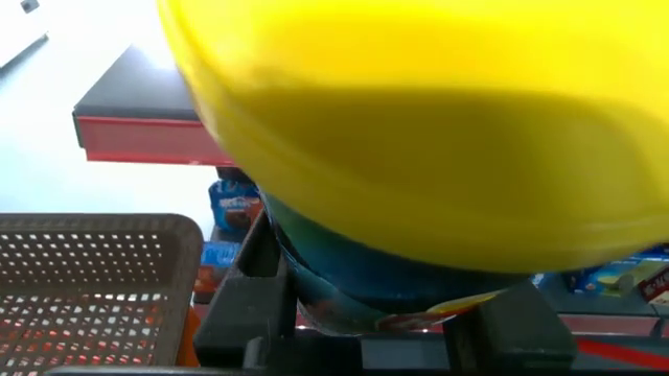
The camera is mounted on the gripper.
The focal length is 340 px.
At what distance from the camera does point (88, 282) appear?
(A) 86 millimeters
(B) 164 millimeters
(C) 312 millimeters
C
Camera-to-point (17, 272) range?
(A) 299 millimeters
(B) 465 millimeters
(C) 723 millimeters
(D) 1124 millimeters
A
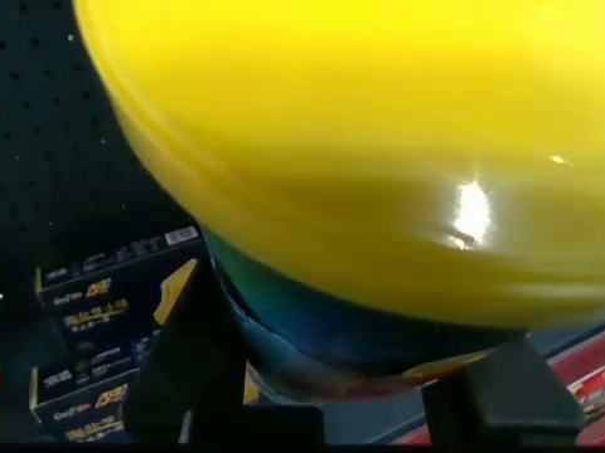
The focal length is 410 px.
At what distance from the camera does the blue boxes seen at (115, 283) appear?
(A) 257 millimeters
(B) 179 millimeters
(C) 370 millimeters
C
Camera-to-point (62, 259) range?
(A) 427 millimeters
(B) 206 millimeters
A
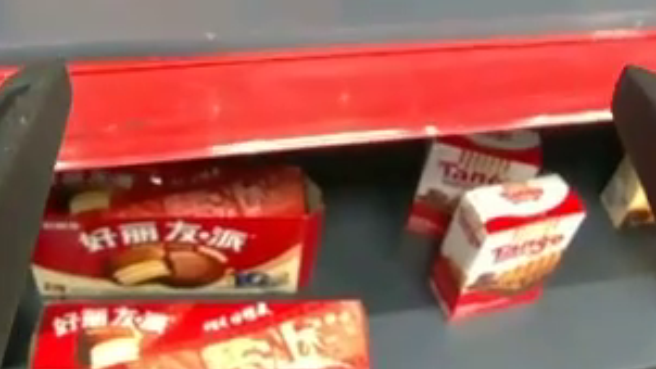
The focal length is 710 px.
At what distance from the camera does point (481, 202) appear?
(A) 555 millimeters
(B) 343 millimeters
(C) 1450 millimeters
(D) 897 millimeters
A
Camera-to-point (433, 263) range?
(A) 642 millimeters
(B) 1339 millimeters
A
